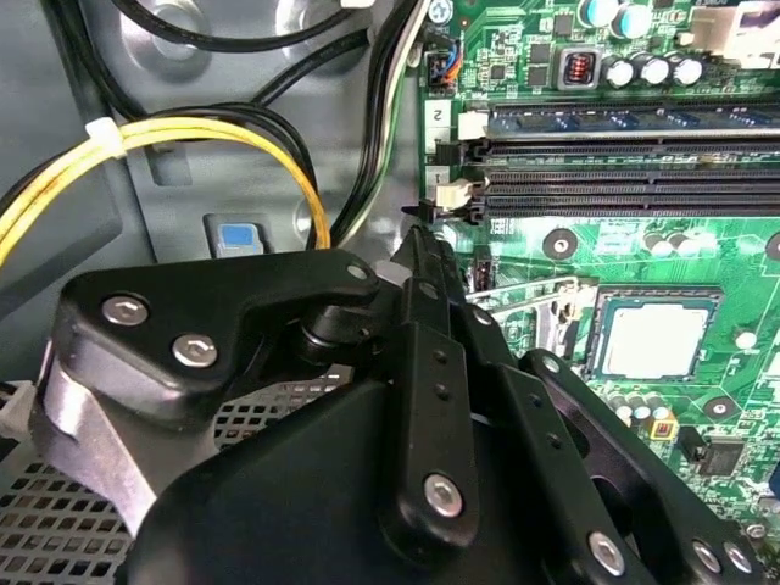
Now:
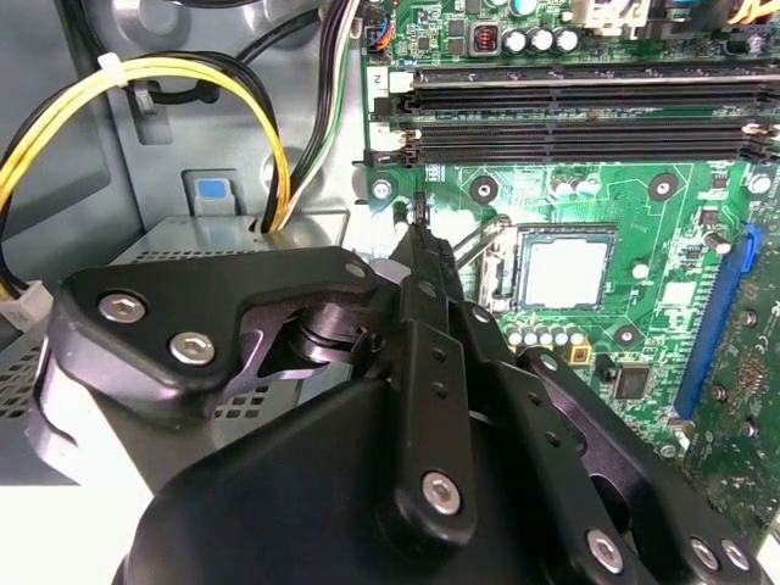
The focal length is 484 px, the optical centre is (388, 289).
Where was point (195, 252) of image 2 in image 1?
hidden
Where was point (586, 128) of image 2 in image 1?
[697, 177]
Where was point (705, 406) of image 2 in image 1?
out of view
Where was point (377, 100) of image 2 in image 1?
[439, 144]
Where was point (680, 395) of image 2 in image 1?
[776, 472]
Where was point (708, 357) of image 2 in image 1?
out of view
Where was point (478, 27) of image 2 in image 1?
[570, 54]
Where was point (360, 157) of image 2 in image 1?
[412, 205]
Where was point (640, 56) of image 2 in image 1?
[776, 87]
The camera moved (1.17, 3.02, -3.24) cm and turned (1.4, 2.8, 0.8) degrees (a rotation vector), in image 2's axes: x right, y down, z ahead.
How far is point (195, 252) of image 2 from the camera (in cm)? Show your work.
Match in image 1: hidden, so can't triangulate
Depth by eye ~ 18.8 cm
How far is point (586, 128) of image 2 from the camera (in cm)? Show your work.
Match in image 1: (697, 177)
Lens distortion: small
Without the rotation = (697, 177) rotated by (-1.4, -2.8, -0.8) degrees = (662, 188)
Disparity in x = 662 - 586 = 76 px
Pixels from centre = 662 - 388 = 274 px
Depth = (focal length * move right - pixels from centre * move ahead) / disparity = (484 * 1.17 - 274 * (-3.24)) / 76 = (566.28 - (-887.76)) / 76 = 1454.04 / 76 = 19.1 cm
